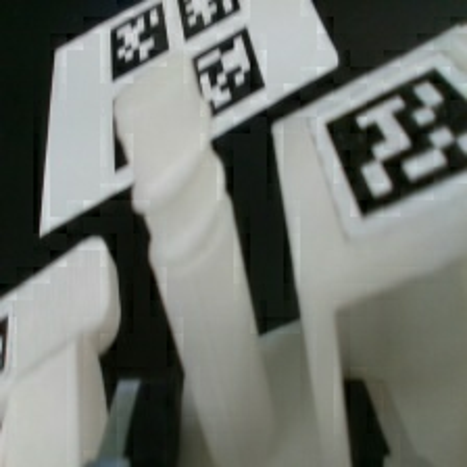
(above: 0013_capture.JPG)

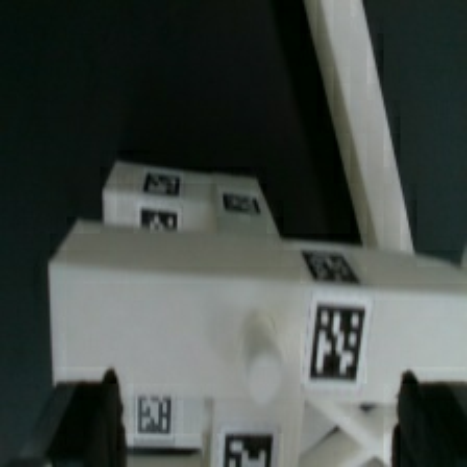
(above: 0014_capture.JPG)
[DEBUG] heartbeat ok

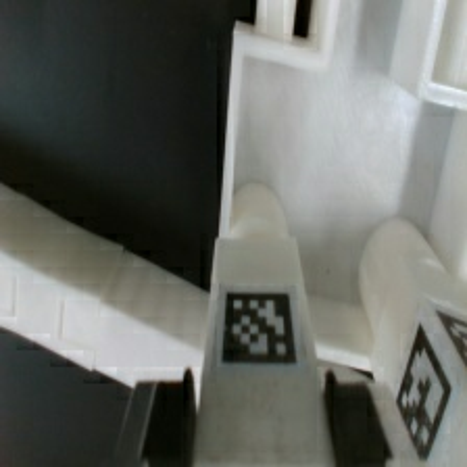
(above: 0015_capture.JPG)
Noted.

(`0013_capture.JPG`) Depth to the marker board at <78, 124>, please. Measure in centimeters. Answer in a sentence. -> In camera coordinates, the marker board at <78, 124> has a depth of 25.2 cm.
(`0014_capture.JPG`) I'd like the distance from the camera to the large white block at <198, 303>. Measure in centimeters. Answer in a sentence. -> The distance from the camera to the large white block at <198, 303> comes out to 11.9 cm.
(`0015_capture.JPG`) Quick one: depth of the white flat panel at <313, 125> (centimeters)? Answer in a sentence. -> The depth of the white flat panel at <313, 125> is 15.2 cm.
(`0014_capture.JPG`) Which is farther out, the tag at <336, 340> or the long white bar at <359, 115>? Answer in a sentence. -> Out of the tag at <336, 340> and the long white bar at <359, 115>, the one further from the camera is the long white bar.
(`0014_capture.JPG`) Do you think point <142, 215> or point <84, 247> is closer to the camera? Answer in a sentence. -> Of point <142, 215> and point <84, 247>, the lower depth value goes to point <84, 247>.
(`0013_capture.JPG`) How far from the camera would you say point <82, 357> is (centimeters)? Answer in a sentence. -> The distance between the lens and point <82, 357> is 14.6 cm.
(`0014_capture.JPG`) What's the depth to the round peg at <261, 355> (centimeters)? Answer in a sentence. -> Relative to the camera, the round peg at <261, 355> sits at a depth of 10.8 cm.
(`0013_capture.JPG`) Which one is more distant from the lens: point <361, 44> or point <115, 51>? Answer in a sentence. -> Checking point <361, 44> against point <115, 51>, the farther from the camera turns out to be point <115, 51>.
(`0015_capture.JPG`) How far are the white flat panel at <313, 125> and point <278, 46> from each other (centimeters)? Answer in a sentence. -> The Euclidean distance from the white flat panel at <313, 125> to point <278, 46> measures 3.9 cm.
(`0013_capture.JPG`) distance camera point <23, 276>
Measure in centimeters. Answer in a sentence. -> From where the picture was taken, point <23, 276> is about 20.4 cm away.
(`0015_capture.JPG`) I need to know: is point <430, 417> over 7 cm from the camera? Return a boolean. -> true
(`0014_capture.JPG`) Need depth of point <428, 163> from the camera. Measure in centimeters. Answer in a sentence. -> In camera coordinates, point <428, 163> has a depth of 23.2 cm.
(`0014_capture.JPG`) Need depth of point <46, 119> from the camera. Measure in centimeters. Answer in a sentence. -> From the lens, point <46, 119> is about 19.9 cm away.
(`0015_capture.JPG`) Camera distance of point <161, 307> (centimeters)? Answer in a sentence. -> From the lens, point <161, 307> is about 15.4 cm away.
